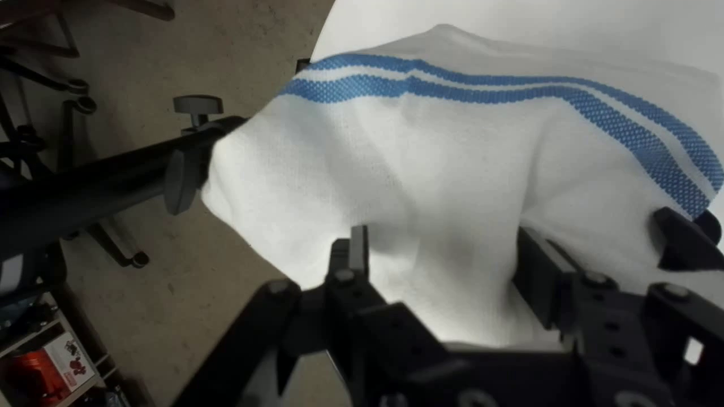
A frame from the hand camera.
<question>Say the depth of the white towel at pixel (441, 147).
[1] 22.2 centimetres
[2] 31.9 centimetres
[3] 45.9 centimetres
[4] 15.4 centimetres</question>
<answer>[4]</answer>
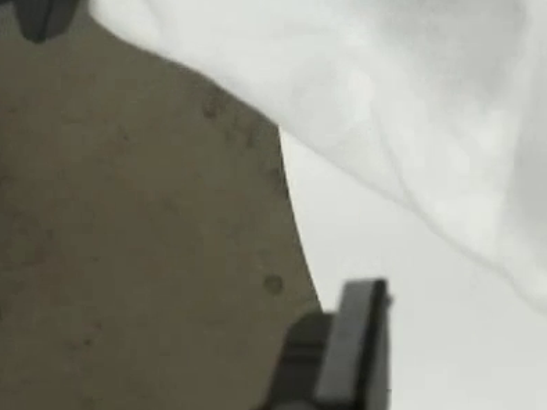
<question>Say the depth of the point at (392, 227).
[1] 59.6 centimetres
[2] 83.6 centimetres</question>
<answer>[1]</answer>
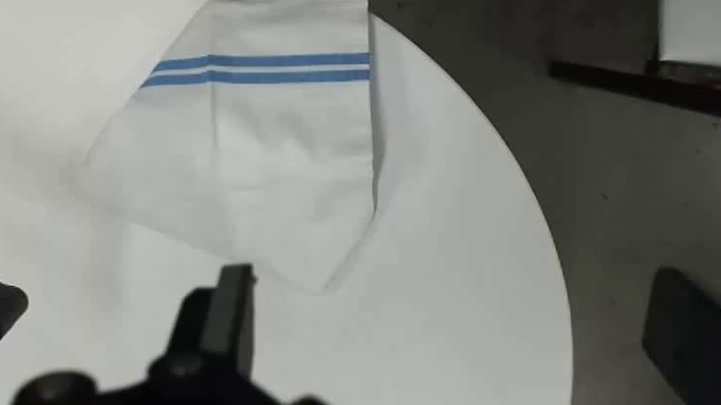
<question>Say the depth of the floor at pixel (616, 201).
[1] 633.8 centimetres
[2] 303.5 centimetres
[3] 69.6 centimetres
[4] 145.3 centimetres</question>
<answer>[4]</answer>
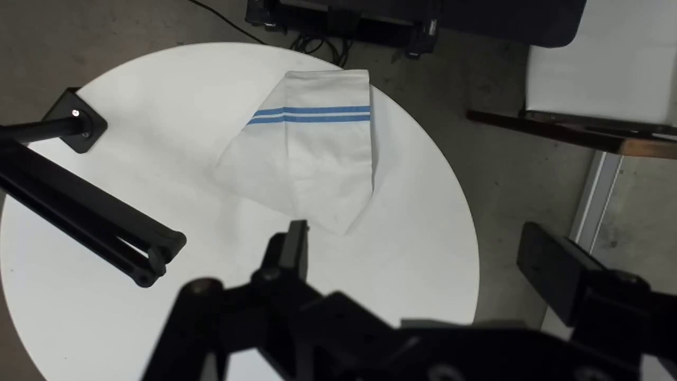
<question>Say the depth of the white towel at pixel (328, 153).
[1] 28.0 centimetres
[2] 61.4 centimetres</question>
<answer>[2]</answer>
